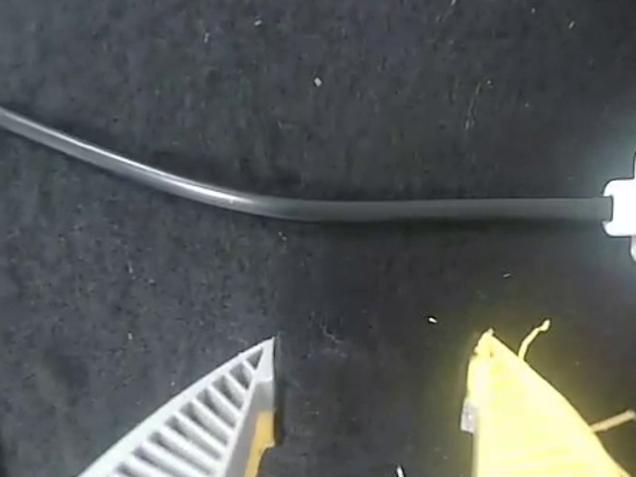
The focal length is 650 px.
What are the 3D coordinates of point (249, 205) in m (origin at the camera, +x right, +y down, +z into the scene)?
(-0.015, -0.007, 0.143)

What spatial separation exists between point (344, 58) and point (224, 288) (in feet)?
0.19

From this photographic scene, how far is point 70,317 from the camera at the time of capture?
0.14 m

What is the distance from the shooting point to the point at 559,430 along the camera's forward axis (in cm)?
9.7

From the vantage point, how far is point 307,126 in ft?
0.47

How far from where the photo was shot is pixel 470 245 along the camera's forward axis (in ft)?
0.48

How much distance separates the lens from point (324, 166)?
144 mm

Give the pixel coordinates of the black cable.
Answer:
[335, 205]

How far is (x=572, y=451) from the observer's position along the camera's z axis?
93 mm

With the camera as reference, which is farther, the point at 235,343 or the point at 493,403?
the point at 235,343

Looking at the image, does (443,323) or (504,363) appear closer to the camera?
(504,363)

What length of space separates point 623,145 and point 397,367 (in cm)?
7.1

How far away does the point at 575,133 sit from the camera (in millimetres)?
145

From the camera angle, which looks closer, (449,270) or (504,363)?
(504,363)

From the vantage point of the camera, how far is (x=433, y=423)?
14.6 cm

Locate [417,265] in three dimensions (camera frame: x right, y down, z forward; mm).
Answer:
(22, 6, 145)

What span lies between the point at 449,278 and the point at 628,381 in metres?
0.05

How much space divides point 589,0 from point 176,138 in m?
0.10
